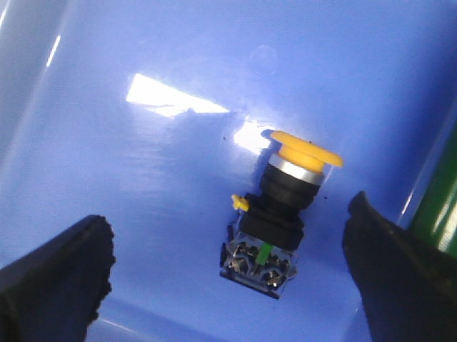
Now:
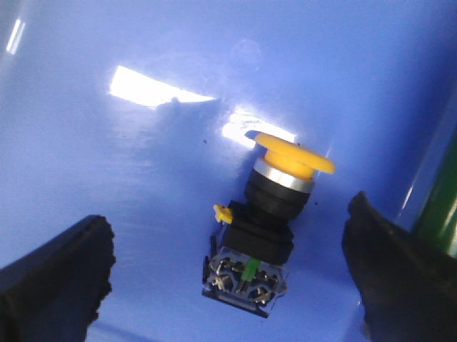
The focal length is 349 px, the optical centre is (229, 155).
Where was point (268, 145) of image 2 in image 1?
[282, 141]
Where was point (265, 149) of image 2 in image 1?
[280, 145]
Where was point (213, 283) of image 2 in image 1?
[230, 265]
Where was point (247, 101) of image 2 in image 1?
[263, 102]
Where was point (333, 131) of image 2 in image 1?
[342, 131]
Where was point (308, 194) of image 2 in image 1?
[318, 187]
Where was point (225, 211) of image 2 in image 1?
[242, 200]
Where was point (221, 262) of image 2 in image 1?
[238, 246]
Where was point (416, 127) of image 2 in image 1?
[420, 129]
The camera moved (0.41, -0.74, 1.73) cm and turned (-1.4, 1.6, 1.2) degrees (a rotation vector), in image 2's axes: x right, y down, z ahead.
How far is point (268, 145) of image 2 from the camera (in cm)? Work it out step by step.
Same point in image 1: (282, 141)
Lens distortion: small
Corrected for the turn = (282, 141) rotated by (1.4, -1.6, -1.2) degrees = (272, 132)
Parallax in y = 132 − 145 = -13 px
Pixels from centre = 132 − 155 = -23 px
Depth = (focal length × move down − pixels from centre × move ahead) / parallax = (349 × (-0.74) − (-23) × 1.73) / (-13) = (-258.26 − (-39.79)) / (-13) = -218.47 / (-13) = 16.8 cm
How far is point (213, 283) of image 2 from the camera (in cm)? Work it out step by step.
Same point in image 1: (230, 265)
Lens distortion: small
Corrected for the turn = (230, 265) rotated by (1.4, -1.6, -1.2) degrees = (222, 256)
Parallax in y = 256 − 283 = -27 px
Pixels from centre = 256 − 155 = 101 px
Depth = (focal length × move down − pixels from centre × move ahead) / parallax = (349 × (-0.74) − 101 × 1.73) / (-27) = (-258.26 − 174.73) / (-27) = -432.99 / (-27) = 16.0 cm
